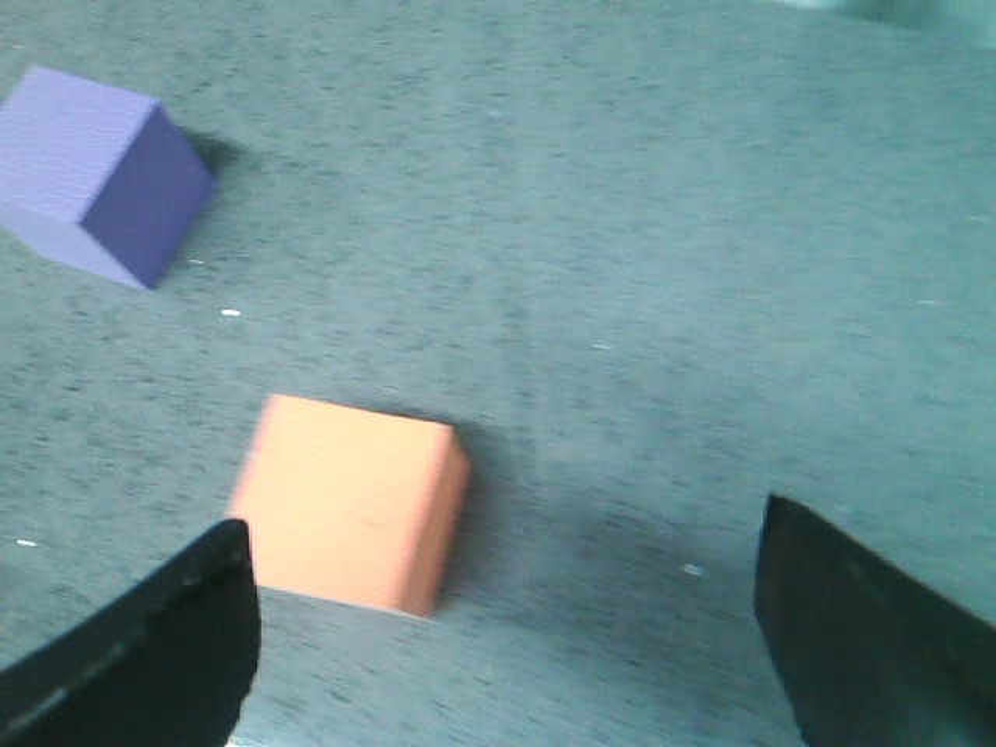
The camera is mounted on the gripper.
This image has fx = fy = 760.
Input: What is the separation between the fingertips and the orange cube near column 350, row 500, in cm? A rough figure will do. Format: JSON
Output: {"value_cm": 13}
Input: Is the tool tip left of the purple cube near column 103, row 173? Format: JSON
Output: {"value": false}
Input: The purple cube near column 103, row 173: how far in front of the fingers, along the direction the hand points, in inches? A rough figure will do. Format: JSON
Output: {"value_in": 8}
